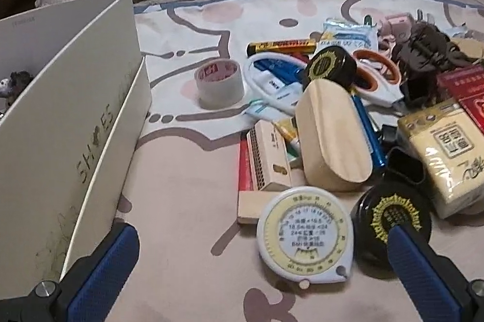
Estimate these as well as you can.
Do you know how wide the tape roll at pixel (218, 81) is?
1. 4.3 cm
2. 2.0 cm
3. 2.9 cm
1. 4.3 cm
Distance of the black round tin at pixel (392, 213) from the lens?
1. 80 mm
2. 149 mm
2. 149 mm
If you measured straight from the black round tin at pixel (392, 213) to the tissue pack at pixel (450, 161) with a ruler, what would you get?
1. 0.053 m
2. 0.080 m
1. 0.053 m
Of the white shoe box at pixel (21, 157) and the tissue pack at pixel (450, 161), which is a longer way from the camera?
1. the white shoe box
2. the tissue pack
2. the tissue pack
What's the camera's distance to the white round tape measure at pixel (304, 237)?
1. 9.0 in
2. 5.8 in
2. 5.8 in
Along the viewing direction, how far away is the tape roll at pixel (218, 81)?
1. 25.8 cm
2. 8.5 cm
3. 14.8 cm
1. 25.8 cm
